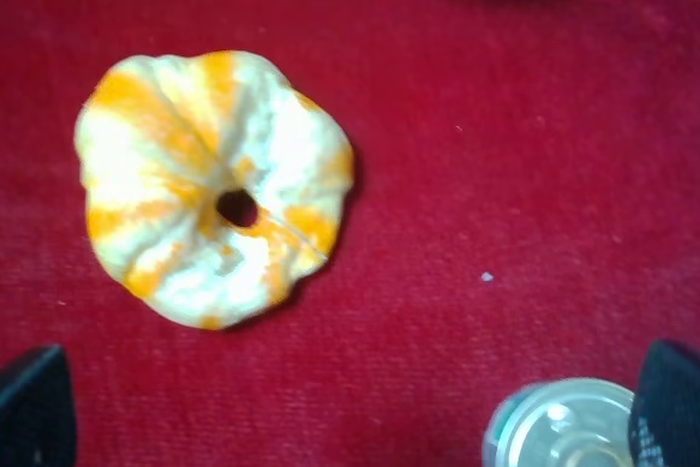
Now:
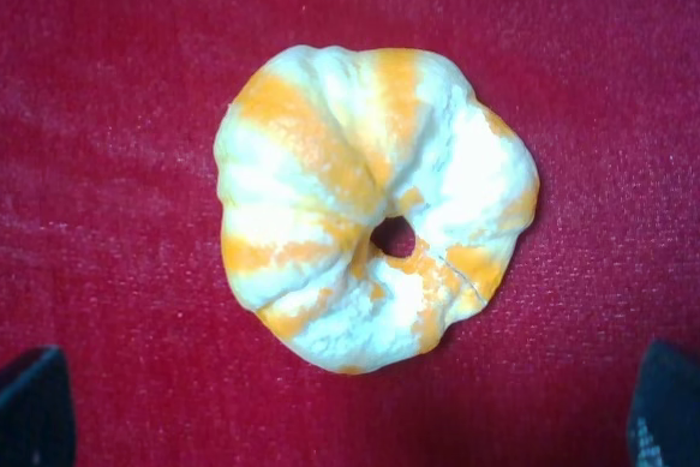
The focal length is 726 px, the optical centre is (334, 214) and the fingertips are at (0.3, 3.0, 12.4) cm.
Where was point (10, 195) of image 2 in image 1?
out of view
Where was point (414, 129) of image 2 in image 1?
[233, 102]
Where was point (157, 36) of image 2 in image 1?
[32, 73]
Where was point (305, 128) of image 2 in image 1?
[142, 106]
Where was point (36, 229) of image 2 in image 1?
out of view
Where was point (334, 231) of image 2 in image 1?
[177, 191]
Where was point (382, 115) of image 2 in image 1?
[206, 94]
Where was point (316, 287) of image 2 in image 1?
[168, 242]
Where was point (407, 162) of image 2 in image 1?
[232, 130]
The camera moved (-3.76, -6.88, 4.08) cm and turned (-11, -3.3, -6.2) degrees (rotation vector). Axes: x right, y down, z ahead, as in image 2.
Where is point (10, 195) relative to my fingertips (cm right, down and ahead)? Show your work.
Match in image 1: out of view, so can't triangulate
Depth by eye ≈ 26.5 cm
Right of the camera = (x - centre x) · depth / focal length = (10 - 334) · 26.5 / 726 = -11.8 cm
Down from the camera = (y - centre y) · depth / focal length = (195 - 214) · 26.5 / 726 = -0.7 cm
From the fingertips = (right, down, depth) - fingertips = (-11.8, -0.7, 26.5) - (0.3, 3.0, 12.4) = (-12.1, -3.7, 14.1) cm
If I closed now, would that point be between the fingertips? no
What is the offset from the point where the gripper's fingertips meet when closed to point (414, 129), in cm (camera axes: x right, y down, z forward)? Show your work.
Match in image 1: (233, 102)
Lens distortion: small
Corrected for the turn = (233, 102) rotated by (11, 3.3, 6.2) degrees = (292, -54)
Disparity in y = -54 - 129 = -183 px
Pixels from centre = -54 - 214 = -268 px
Depth = (focal length · move down - pixels from centre · move ahead) / disparity = (726 · (-6.88) - (-268) · 4.08) / (-183) = (-4994.88 - (-1093.44)) / (-183) = -3901.44 / (-183) = 21.3 cm
Right of the camera = (x - centre x) · depth / focal length = (414 - 334) · 21.3 / 726 = 2.3 cm
Down from the camera = (y - centre y) · depth / focal length = (129 - 214) · 21.3 / 726 = -2.5 cm
From the fingertips = (right, down, depth) - fingertips = (2.3, -2.5, 21.3) - (0.3, 3.0, 12.4) = (2.0, -5.5, 8.9) cm
If I closed now, would that point be between the fingertips? no
